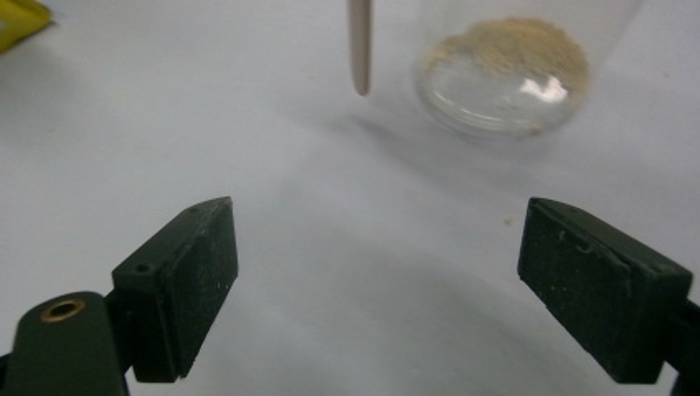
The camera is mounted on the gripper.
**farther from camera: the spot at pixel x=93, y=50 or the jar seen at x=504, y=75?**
The spot at pixel x=93, y=50.

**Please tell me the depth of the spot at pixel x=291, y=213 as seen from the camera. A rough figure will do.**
Approximately 6 inches.

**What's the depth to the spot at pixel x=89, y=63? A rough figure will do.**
Approximately 9 inches.

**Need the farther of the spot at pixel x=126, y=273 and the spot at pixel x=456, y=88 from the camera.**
The spot at pixel x=456, y=88.

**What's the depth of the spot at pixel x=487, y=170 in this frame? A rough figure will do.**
Approximately 6 inches.

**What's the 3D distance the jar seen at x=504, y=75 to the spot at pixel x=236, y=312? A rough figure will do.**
Approximately 6 inches.

